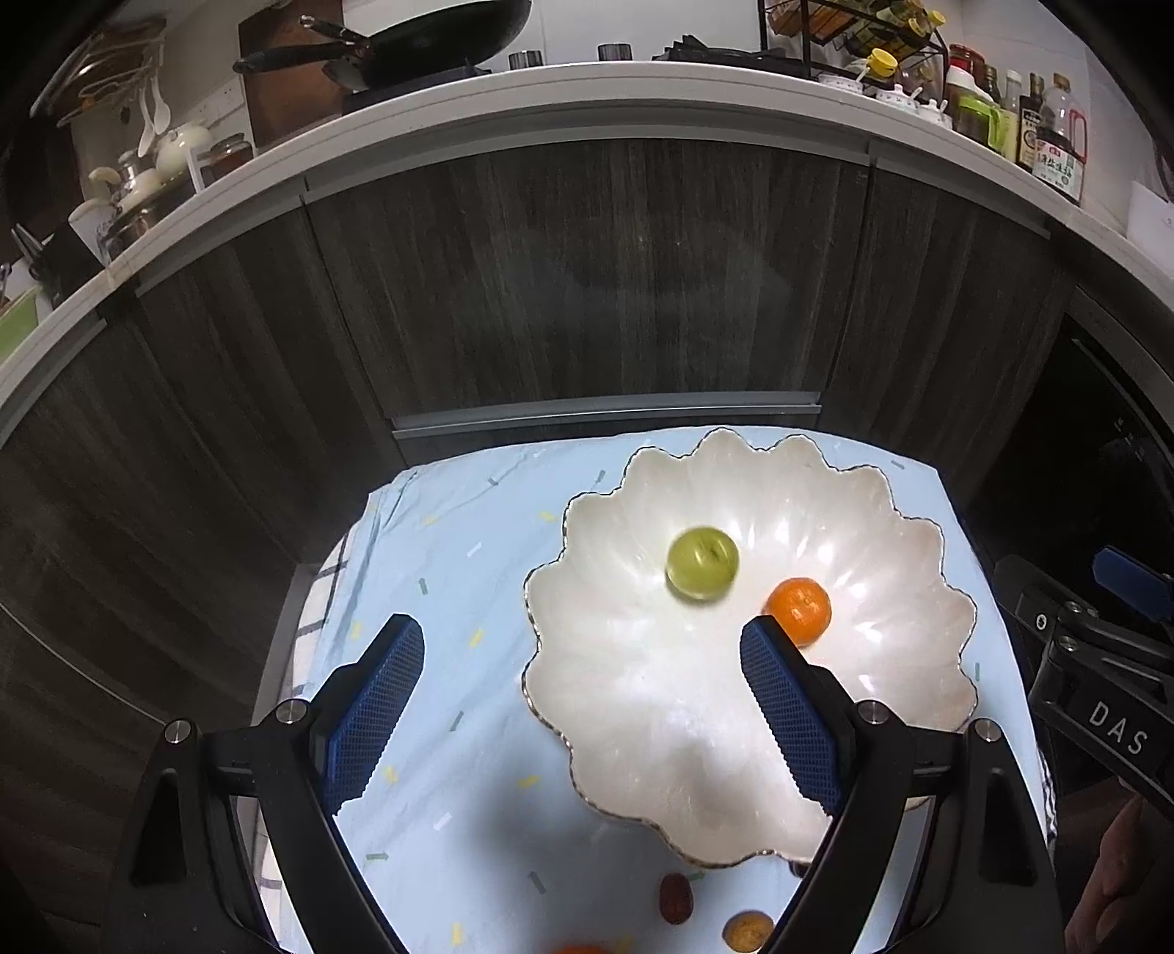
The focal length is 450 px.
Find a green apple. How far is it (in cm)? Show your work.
Location: (703, 558)
Opposite edges: (693, 600), (711, 527)
Size in pixels = √((711 − 693)² + (600 − 527)²) = 75 px
Physical size ≈ 5.0 cm
Distance = focal length × physical size ÷ size in pixels = 450 × 5.0 ÷ 75 = 30.0 cm
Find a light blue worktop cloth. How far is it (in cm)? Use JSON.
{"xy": [475, 842], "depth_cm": 20.8}
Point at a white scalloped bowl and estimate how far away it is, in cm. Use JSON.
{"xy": [633, 674], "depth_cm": 27.3}
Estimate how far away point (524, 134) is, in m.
0.308
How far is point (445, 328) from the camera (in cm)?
46.7
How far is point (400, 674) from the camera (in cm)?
9.5
